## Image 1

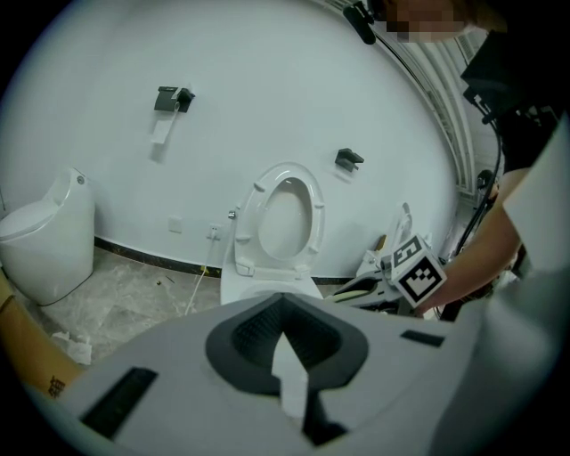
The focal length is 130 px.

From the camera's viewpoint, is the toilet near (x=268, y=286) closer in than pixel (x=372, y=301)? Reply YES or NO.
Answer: NO
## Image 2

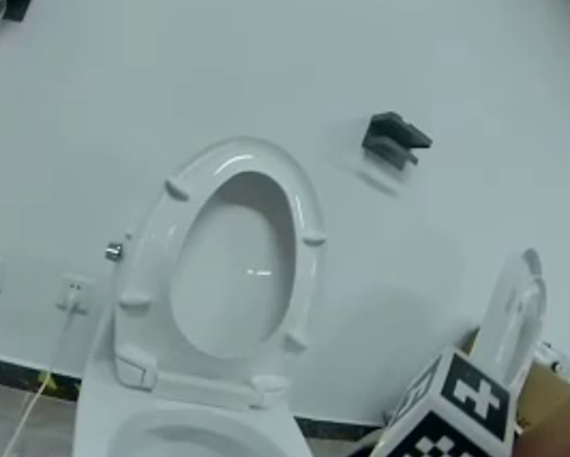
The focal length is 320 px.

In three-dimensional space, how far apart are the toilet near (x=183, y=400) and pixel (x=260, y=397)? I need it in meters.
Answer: Close to 0.138 meters.
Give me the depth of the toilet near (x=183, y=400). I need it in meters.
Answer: The camera is 0.450 meters from the toilet near (x=183, y=400).
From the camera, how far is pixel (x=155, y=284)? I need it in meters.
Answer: Looks like 0.455 meters.
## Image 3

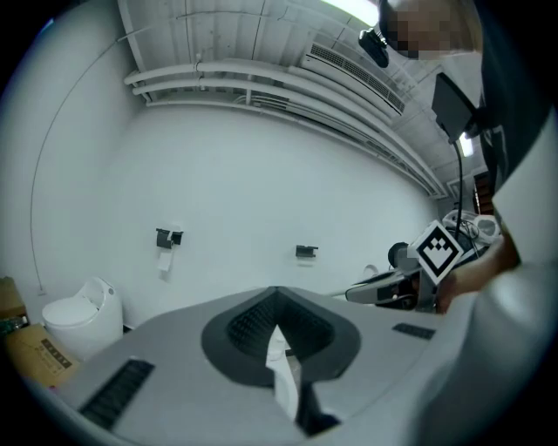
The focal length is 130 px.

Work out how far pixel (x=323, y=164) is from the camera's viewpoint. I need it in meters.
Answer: 1.411 meters or so.
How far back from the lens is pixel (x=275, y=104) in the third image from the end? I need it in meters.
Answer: Maybe 0.621 meters.
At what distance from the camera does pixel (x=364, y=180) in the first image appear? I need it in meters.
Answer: Maybe 0.968 meters.
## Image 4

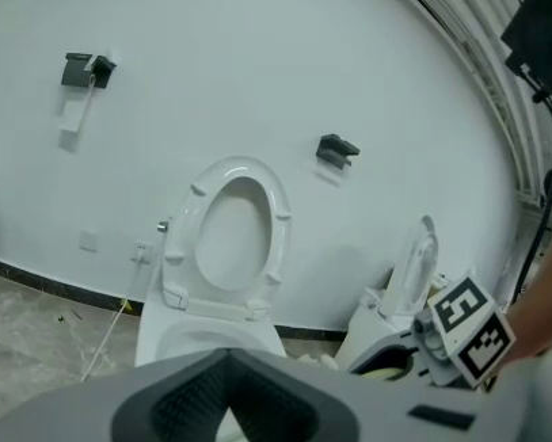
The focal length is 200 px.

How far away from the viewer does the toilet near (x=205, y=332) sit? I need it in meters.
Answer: It's roughly 0.490 meters from the lens.
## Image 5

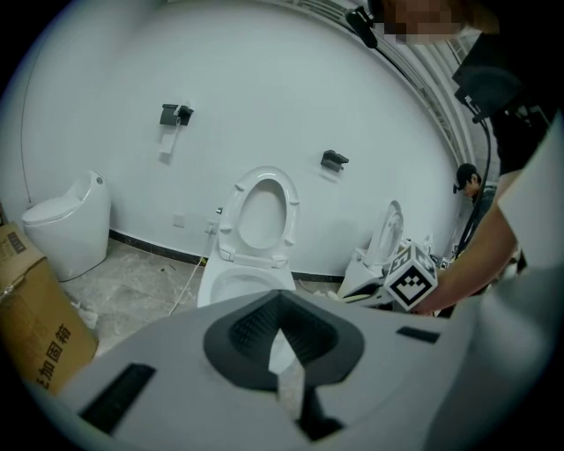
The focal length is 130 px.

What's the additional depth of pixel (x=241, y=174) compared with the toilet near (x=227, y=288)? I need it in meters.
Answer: Pixel (x=241, y=174) sits 0.292 meters further back.
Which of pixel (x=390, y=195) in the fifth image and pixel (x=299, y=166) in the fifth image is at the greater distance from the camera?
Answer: Probably pixel (x=390, y=195) in the fifth image.
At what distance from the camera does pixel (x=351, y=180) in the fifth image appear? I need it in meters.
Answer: Depth: 1.007 meters.
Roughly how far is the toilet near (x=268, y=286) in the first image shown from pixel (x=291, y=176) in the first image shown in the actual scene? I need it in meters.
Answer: About 0.426 meters apart.
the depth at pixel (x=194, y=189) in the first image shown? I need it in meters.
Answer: 0.673 meters.
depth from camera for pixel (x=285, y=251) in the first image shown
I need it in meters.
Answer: Approximately 0.562 meters.
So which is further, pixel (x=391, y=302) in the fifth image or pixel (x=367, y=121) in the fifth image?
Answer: Pixel (x=367, y=121) in the fifth image, by depth.
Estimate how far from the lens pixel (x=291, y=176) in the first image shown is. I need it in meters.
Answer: Close to 0.485 meters.
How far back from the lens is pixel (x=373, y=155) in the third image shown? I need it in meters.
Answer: I'd say 1.713 meters.
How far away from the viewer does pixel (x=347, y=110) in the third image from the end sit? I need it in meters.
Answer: It's about 1.158 meters away.
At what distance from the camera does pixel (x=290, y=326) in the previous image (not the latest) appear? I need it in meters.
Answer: Maybe 1.156 meters.
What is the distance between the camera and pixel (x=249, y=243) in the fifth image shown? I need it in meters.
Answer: Pixel (x=249, y=243) in the fifth image shown sits about 0.580 meters away.
